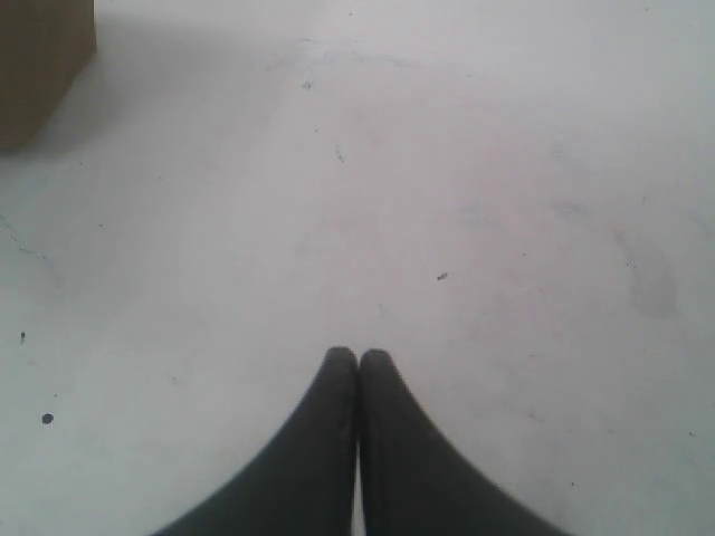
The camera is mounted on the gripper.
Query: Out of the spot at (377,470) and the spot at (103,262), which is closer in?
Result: the spot at (377,470)
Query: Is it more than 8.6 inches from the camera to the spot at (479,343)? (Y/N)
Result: Y
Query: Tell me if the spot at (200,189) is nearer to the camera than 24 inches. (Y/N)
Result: Y
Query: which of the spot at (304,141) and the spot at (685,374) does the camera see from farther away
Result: The more distant is the spot at (304,141).
